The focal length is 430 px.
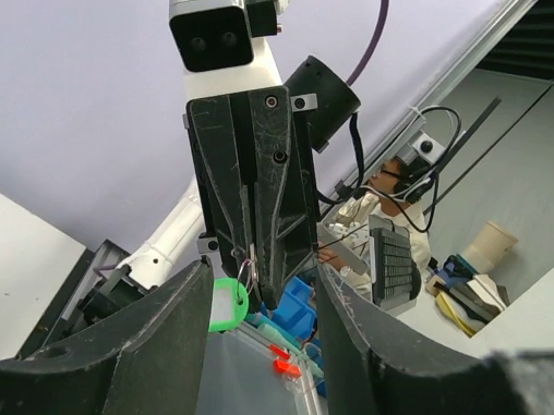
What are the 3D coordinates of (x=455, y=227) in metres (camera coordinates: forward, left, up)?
(3.412, -1.423, -0.157)

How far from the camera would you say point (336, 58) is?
31.14 inches

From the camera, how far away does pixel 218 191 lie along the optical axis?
0.739 ft

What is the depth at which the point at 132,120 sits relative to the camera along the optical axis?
788 mm

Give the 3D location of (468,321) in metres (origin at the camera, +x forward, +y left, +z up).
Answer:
(2.535, -1.146, -0.685)

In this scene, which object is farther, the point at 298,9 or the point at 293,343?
the point at 293,343

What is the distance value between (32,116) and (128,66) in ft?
0.641

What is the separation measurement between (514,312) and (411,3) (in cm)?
215.9

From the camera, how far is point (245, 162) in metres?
0.245

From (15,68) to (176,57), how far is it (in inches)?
10.79

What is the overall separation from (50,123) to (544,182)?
10.658ft

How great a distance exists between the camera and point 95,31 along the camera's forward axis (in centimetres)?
73.3

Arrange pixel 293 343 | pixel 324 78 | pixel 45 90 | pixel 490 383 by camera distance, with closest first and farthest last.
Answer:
1. pixel 490 383
2. pixel 324 78
3. pixel 45 90
4. pixel 293 343

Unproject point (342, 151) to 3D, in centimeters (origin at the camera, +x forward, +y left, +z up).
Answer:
(85.0, -13.0, 10.9)

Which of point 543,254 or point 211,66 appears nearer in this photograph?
point 211,66

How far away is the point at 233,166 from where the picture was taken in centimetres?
22.9

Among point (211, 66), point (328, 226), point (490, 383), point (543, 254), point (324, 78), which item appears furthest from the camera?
point (543, 254)

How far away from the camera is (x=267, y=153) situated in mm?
230

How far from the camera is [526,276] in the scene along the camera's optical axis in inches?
104.93

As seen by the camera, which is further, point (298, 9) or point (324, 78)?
point (298, 9)

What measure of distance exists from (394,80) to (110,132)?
53.6cm

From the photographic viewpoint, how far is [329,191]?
2.864ft

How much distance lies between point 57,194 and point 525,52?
404.6 cm
